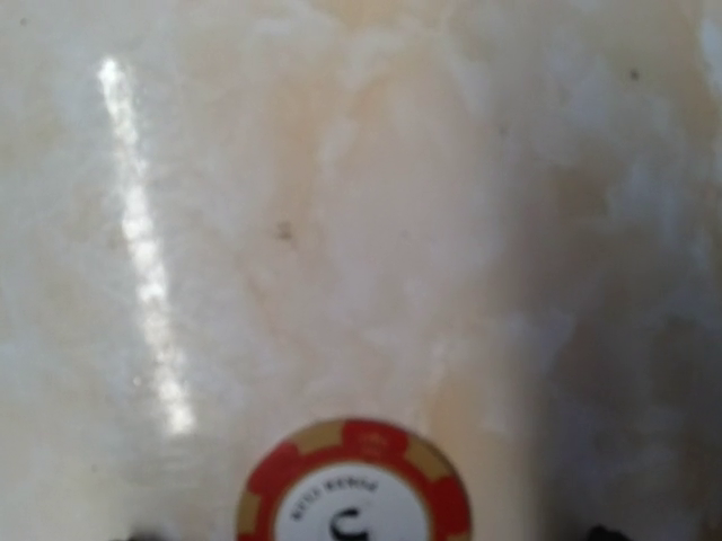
Q1. Need depth of pixel (197, 487) from the camera. Round it. Spell it out.
A1. Four inches

Q2. I'd like to know the distance between the red-and-tan chip at (353, 496) and pixel (67, 156). Round it. Spell it out.
A2. Three inches

Q3. Tell me how far into the scene the red-and-tan chip at (353, 496) sits, measured from the camera. Round it. Spell it out.
A3. Four inches

Q4. How far away does pixel (336, 289) sit from the point where this was shot? Round it. Spell it out.
A4. Four inches

Q5. Can you tell how far pixel (495, 405) is from the camera? Round it. Spell it out.
A5. Four inches

Q6. Checking: how far is pixel (618, 266) from my camera right now? Round it. Spell it out.
A6. Four inches

Q7. From the viewpoint of this shot, is pixel (67, 156) under 2 inches away? Write 1 for yes and 0 for no.
A7. 0

